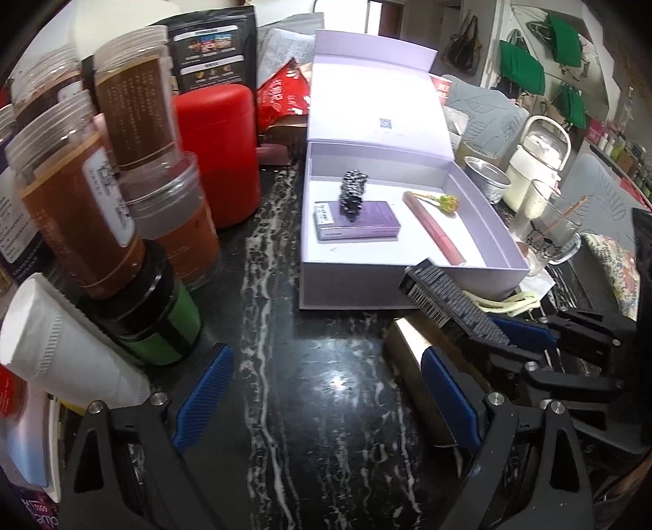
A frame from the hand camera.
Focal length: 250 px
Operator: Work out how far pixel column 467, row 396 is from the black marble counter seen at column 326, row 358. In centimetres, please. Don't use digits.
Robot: Thirteen centimetres
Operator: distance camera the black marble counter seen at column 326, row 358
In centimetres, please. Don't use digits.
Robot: Nineteen centimetres
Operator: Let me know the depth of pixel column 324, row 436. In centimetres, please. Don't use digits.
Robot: Fifteen centimetres
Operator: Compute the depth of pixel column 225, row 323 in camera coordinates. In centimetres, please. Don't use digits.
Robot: Twenty centimetres
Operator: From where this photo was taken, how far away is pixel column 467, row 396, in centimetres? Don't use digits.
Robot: Seven centimetres
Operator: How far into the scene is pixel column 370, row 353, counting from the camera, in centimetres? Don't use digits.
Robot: Nineteen centimetres
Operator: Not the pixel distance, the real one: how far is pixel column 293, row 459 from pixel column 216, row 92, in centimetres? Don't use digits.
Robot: Thirty-one centimetres
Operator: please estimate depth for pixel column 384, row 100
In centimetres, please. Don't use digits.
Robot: Thirty-two centimetres
